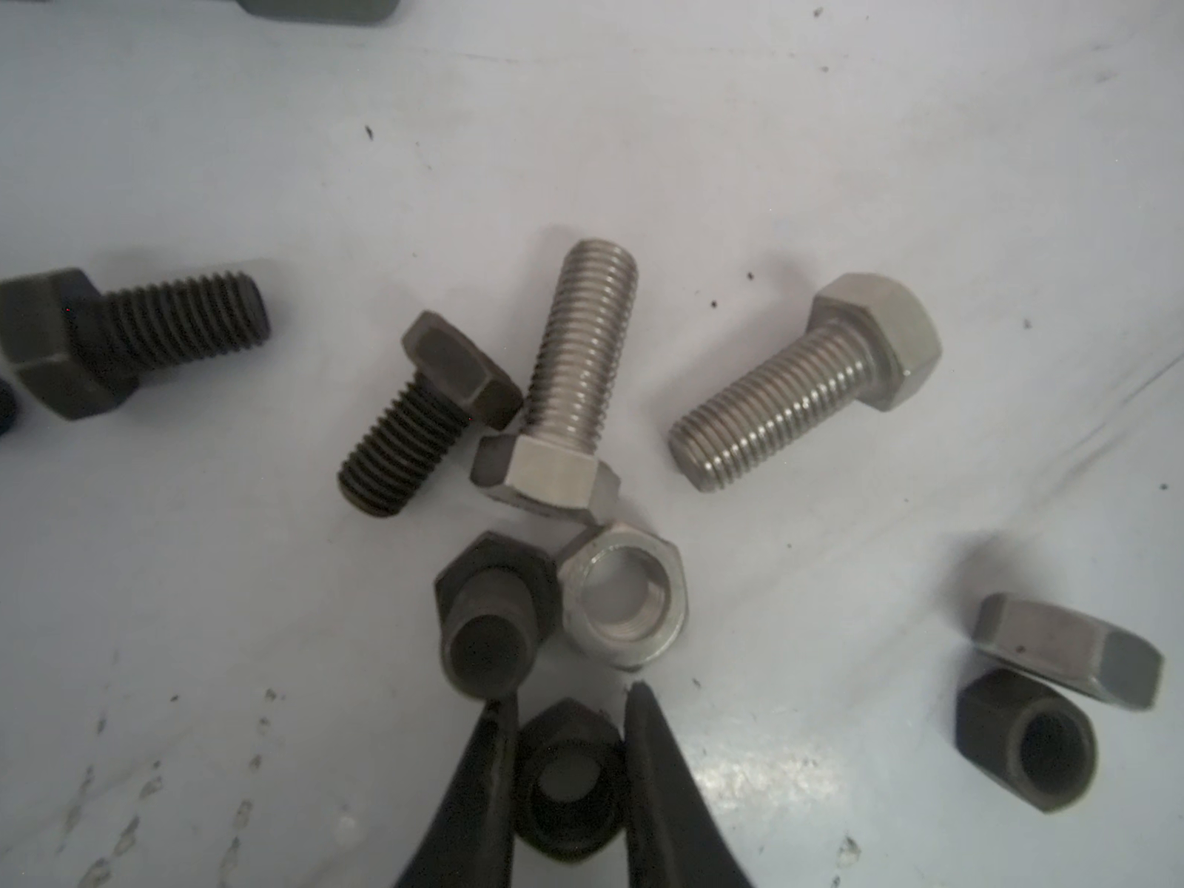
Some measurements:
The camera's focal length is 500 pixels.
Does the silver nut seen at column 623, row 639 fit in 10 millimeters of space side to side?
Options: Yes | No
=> No
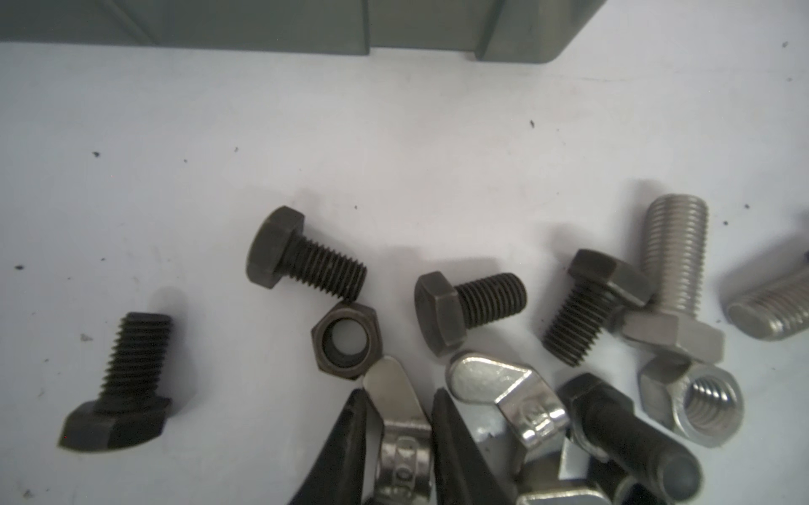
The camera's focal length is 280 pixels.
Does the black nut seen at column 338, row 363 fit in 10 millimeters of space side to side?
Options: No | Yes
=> No
